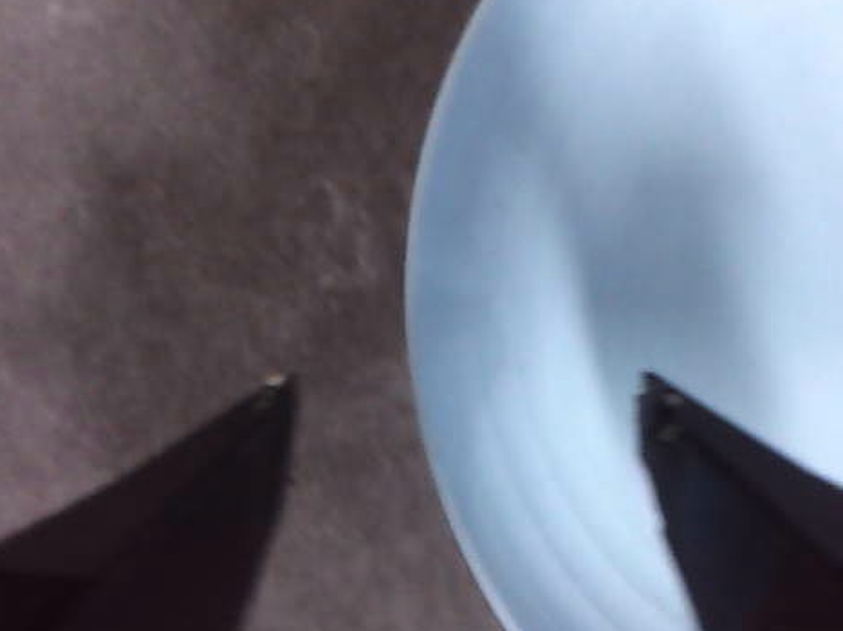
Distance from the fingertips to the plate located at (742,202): 6.9 centimetres.
